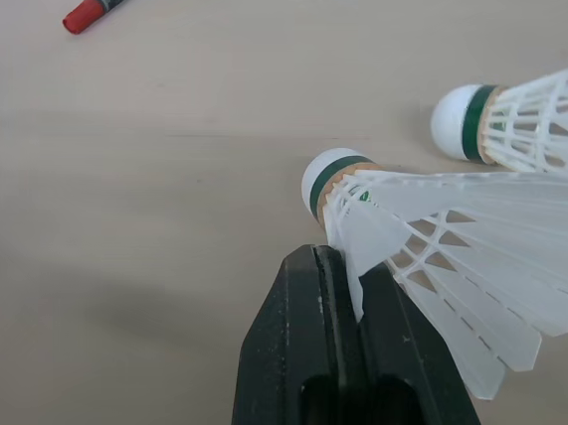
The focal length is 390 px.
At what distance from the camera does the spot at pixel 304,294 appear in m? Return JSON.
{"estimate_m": 0.066}
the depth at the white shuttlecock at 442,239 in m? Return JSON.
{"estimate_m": 0.116}
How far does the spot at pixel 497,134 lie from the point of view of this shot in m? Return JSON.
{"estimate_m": 0.136}
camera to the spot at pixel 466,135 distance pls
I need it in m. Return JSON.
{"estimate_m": 0.145}
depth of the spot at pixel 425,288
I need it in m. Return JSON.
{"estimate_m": 0.111}
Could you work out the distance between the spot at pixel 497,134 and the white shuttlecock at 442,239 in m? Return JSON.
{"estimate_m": 0.050}
